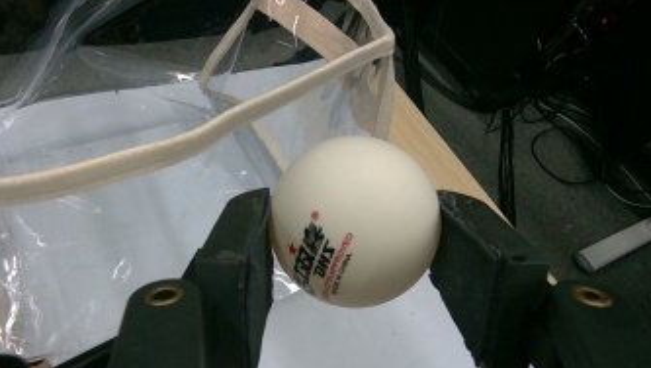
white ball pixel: (x=354, y=222)
